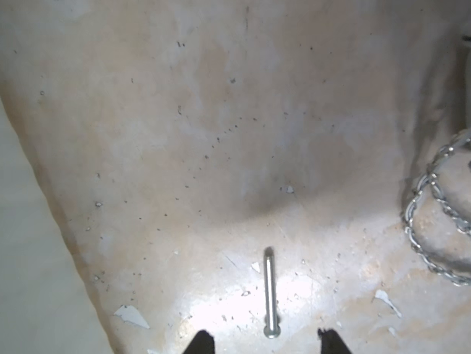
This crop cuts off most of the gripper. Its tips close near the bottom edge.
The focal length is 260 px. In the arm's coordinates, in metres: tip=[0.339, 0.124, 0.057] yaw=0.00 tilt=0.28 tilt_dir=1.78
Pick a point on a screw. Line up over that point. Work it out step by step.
Screw: pixel (272, 330)
Spot straight below the gripper: (258, 283)
Gap right in the image ≈ 0.008 m
Gap up in the image ≈ -0.026 m
Image right, in the arm's axes = (cos(yaw), sin(yaw)) = (cos(0.00), sin(0.00)) = (1.000, 0.000)
Image up, in the arm's axes = (-sin(yaw), cos(yaw)) = (0.000, 1.000)
Move = gap right × image right + gap up × image up = 0.008 × (1.000, 0.000) + (-0.026) × (0.000, 1.000) = (0.008, -0.026) m
Goal = tip + move = (0.339, 0.124) + (0.008, -0.026) = (0.347, 0.098) m
Length of the move = √(0.008² + (-0.026)²) = 0.027 m
Lined up already (within 0.02 m)? 0.027 ≥ 0.02, so no
